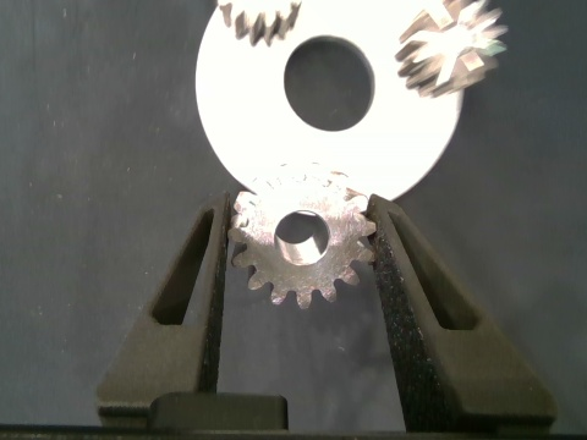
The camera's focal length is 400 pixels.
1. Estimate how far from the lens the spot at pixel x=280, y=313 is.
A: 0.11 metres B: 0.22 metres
B: 0.22 metres
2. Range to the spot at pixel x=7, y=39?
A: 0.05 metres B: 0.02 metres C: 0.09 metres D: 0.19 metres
D: 0.19 metres
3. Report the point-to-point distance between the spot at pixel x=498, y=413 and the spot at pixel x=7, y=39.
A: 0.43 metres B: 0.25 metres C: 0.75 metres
B: 0.25 metres
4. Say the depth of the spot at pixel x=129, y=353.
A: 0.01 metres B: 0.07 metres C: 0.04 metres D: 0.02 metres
B: 0.07 metres
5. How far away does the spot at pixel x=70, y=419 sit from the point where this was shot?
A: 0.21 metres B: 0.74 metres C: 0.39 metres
A: 0.21 metres
